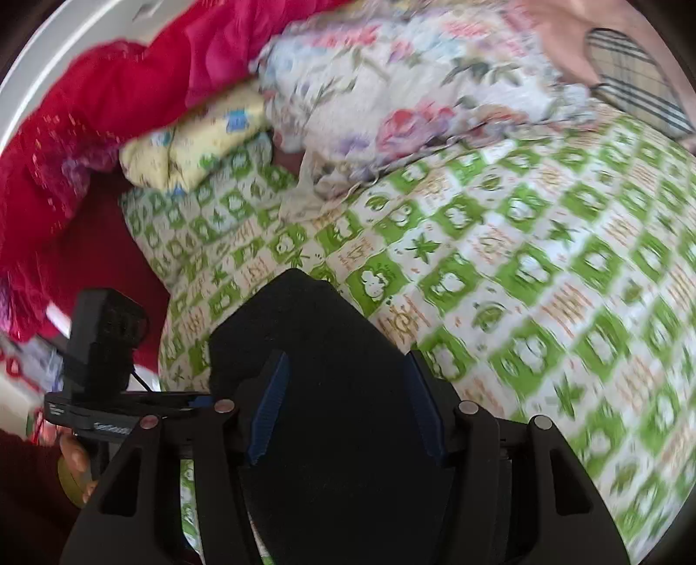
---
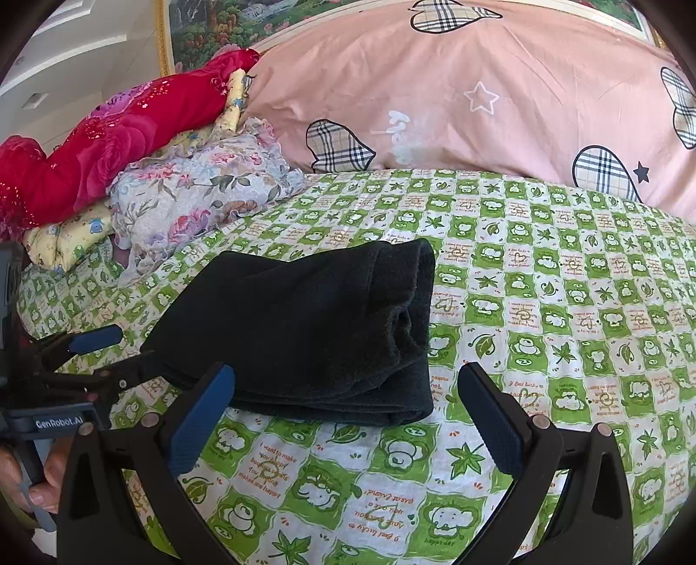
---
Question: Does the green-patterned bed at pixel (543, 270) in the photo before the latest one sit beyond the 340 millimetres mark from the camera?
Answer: Nope.

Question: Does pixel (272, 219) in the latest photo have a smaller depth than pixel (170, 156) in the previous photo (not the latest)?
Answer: Nope.

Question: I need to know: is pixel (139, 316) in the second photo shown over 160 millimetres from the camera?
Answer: Yep.

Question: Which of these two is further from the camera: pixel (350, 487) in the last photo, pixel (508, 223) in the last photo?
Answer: Pixel (508, 223) in the last photo.

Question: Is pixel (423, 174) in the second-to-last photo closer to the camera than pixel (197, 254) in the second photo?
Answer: Yep.

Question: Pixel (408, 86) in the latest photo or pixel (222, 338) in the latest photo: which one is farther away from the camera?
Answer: Pixel (408, 86) in the latest photo.

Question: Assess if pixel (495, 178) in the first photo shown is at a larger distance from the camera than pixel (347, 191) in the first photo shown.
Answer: Nope.

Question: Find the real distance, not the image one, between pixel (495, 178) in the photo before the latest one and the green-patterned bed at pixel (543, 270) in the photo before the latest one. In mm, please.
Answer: Approx. 103 millimetres.

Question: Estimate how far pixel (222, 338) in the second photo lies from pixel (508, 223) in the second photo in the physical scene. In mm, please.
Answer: Approx. 363 millimetres.

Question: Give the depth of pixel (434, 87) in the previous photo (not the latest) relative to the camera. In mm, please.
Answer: Approx. 221 millimetres.

